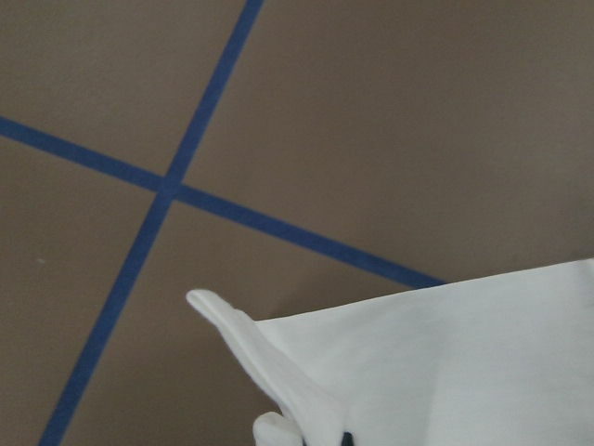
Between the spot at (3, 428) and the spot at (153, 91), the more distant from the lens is the spot at (153, 91).
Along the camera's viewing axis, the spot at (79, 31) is two hundred sixty-one millimetres out.
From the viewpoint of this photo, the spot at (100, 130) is two hundred forty-nine millimetres away.
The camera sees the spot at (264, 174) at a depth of two hundred fifty-three millimetres.
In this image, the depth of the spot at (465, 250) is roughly two hundred fifty-five millimetres.
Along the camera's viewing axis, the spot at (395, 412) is two hundred thirty-two millimetres out.
